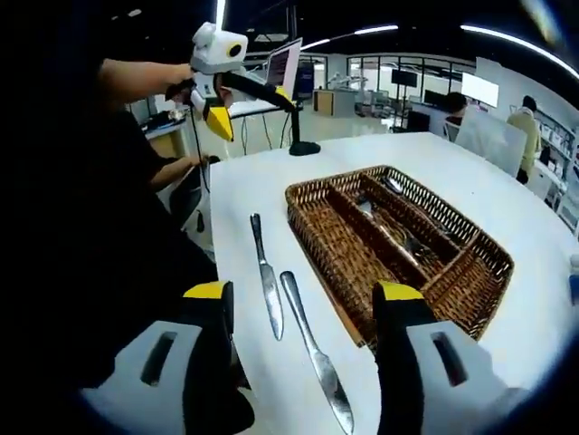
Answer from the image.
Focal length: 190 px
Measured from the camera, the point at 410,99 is 370.3 centimeters away.
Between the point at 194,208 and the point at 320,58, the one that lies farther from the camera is the point at 320,58.
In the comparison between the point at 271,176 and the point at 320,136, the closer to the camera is the point at 271,176.
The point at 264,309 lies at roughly 20.0 centimeters from the camera.
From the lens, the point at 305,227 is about 26.2 centimeters away.
